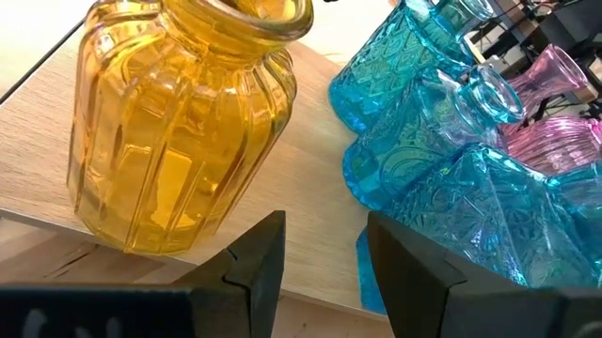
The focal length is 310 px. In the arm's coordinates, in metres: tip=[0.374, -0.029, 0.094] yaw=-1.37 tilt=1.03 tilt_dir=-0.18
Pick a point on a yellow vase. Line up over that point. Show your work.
Yellow vase: at (186, 85)
Going straight down, the gripper lands at: (262, 264)
Error right in the image ≈ -0.059 m
Error up in the image ≈ 0.016 m
Image right, in the arm's axes = (cos(yaw), sin(yaw)) = (cos(-1.37), sin(-1.37)) = (0.199, -0.980)
Image up, in the arm's axes = (-sin(yaw), cos(yaw)) = (0.980, 0.199)
Move = error right × image right + error up × image up = -0.059 × (0.199, -0.980) + 0.016 × (0.980, 0.199) = (0.004, 0.061) m
New position = tip + move = (0.374, -0.029) + (0.004, 0.061) = (0.378, 0.032) m
Distance to move = √(0.004² + 0.061²) = 0.061 m
Lined up before moving (within 0.02 m)? 0.061 ≥ 0.02, so no
